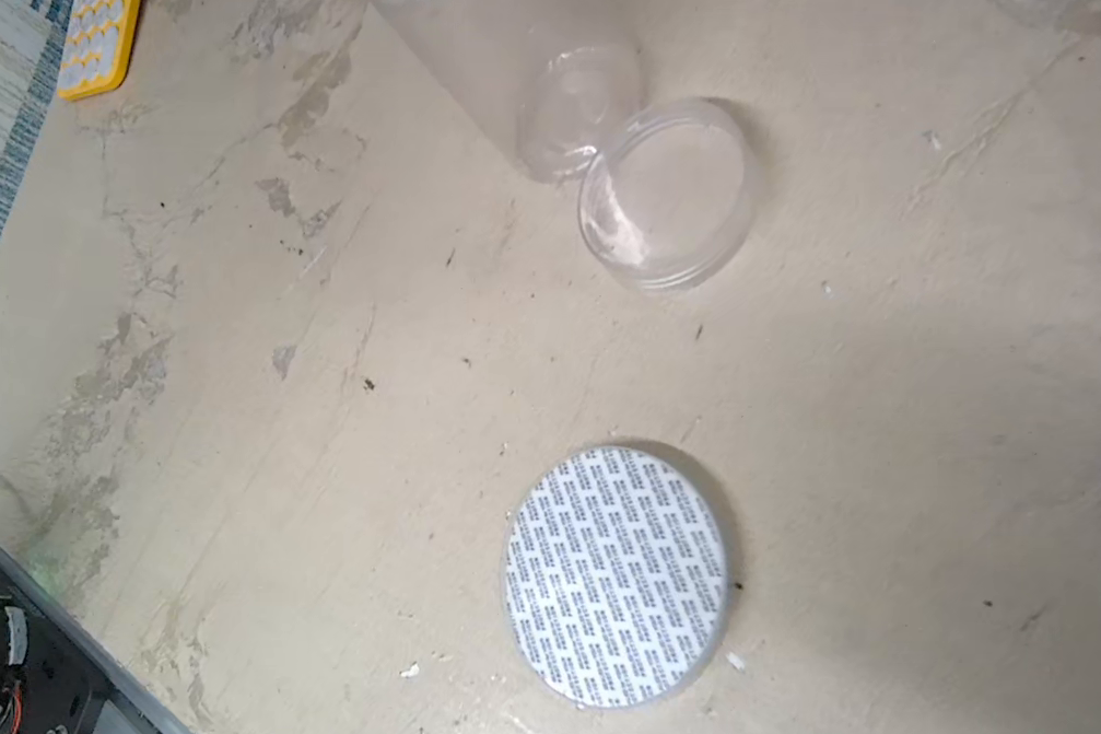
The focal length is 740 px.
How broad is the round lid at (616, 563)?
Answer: It's about 8.2 centimetres across.
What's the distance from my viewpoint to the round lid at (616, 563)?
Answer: 25.8 centimetres or so.
